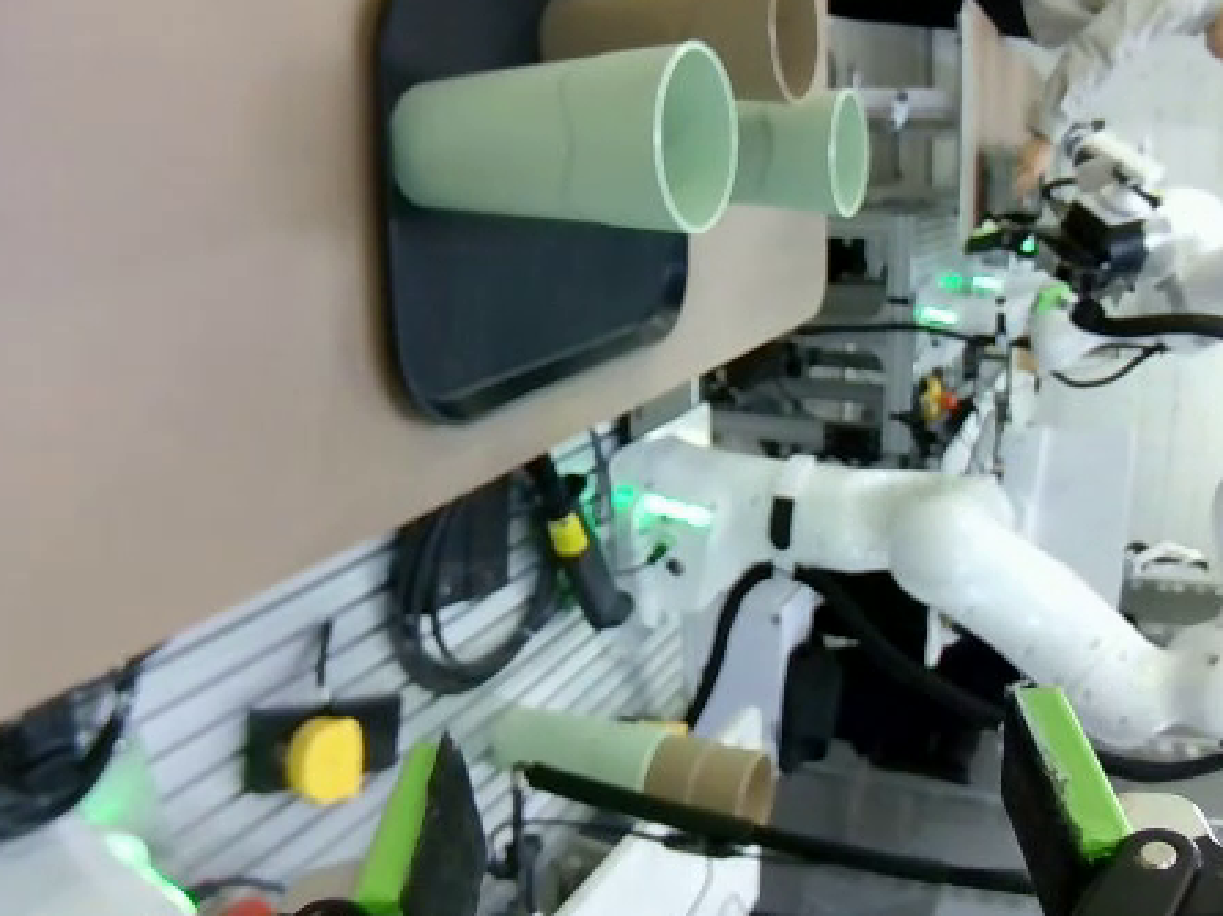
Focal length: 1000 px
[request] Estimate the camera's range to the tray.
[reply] 59.2 cm
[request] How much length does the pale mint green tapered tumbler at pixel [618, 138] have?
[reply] 17.1 cm
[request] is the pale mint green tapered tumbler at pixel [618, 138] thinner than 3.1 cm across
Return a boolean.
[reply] false
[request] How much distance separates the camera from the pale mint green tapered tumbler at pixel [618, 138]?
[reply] 41.4 cm
